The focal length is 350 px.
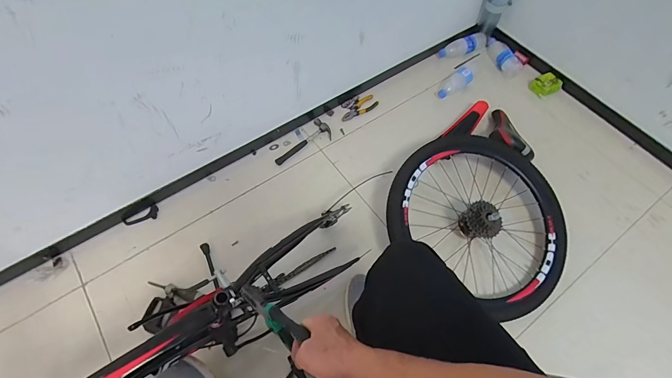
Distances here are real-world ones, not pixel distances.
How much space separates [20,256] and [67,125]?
1.379 ft

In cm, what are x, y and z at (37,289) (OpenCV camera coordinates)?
(-80.1, 26.9, 94.9)

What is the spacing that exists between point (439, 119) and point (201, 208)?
0.84 m

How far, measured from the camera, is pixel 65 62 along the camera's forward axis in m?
0.66

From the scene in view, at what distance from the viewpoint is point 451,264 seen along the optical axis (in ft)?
3.33

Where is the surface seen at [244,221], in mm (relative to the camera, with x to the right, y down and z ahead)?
(-277, 98, 1067)

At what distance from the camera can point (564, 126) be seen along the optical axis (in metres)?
1.22

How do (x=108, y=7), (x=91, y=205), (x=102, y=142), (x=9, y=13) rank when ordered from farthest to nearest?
1. (x=91, y=205)
2. (x=102, y=142)
3. (x=108, y=7)
4. (x=9, y=13)

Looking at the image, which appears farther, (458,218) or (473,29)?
(473,29)

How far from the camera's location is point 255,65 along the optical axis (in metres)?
0.94

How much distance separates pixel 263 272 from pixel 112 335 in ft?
1.73

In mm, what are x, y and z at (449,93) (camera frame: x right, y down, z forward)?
(405, -341, 1263)

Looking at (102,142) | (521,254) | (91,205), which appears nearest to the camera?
(102,142)

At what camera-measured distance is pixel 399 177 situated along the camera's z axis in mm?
989

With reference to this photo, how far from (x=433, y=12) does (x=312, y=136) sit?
2.099 feet

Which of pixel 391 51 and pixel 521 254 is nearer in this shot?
pixel 521 254

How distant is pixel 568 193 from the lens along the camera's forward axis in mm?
1195

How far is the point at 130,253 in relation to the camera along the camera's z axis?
3.312 ft

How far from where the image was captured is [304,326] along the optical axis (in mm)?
497

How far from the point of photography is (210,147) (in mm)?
1064

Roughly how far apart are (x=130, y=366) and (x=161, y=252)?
49.7 cm

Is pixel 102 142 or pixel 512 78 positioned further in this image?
pixel 512 78

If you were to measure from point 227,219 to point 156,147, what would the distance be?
279 mm
